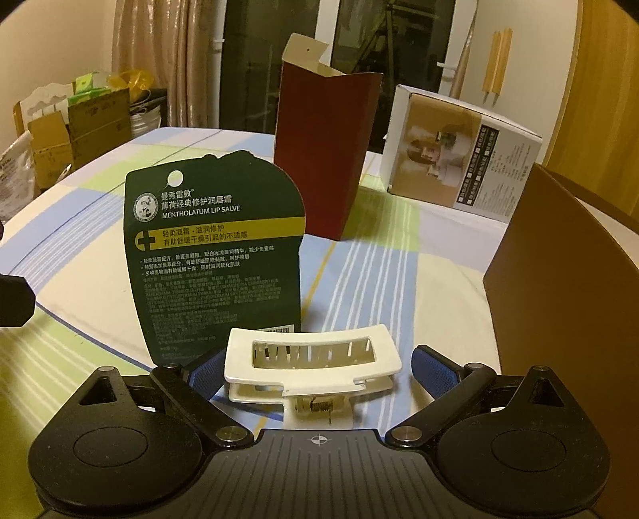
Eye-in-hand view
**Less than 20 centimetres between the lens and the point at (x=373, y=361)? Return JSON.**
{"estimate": true}

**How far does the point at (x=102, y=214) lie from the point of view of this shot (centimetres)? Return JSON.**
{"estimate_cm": 25.6}

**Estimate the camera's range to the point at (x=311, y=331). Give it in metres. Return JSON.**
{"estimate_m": 0.183}

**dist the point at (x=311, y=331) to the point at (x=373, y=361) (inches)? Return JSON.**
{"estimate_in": 2.0}

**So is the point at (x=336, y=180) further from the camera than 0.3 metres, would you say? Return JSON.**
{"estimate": false}

